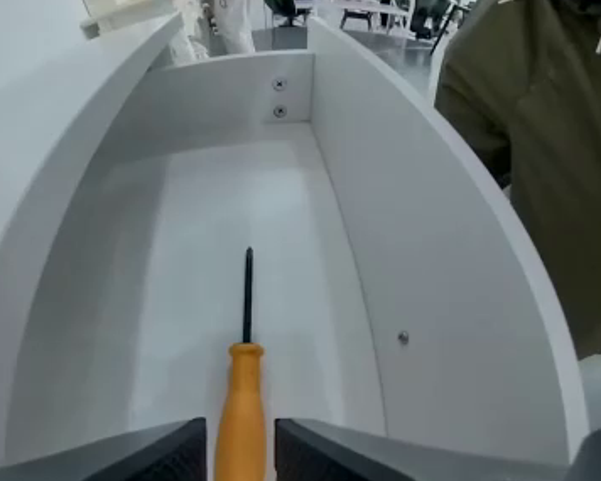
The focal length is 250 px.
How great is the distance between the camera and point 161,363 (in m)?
0.130

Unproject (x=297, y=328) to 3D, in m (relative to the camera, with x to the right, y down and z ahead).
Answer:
(0.000, 0.055, 0.156)

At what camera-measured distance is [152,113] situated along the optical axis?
25.4 centimetres

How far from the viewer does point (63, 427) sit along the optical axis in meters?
0.089

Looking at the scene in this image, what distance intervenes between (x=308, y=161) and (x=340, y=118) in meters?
0.061

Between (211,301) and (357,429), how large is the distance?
12.3 centimetres

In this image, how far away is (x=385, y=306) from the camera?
5.72 inches

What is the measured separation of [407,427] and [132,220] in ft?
0.835

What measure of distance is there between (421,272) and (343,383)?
0.079 metres

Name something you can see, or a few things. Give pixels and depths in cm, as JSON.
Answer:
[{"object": "white drawer", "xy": [193, 215], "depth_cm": 20.7}, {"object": "screwdriver", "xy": [238, 417], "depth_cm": 10.4}]

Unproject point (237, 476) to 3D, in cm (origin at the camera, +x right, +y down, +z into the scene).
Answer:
(-2.4, 10.8, 8.3)

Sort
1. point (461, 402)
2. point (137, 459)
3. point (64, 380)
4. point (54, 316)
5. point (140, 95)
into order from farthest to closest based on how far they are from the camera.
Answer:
point (140, 95) → point (54, 316) → point (64, 380) → point (461, 402) → point (137, 459)

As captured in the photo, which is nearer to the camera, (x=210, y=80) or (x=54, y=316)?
(x=54, y=316)

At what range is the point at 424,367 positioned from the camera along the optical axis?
10.4cm

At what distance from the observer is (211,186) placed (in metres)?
0.230

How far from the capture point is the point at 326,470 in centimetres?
4.9

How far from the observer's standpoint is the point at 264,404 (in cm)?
12.5

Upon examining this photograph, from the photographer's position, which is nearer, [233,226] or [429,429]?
[429,429]
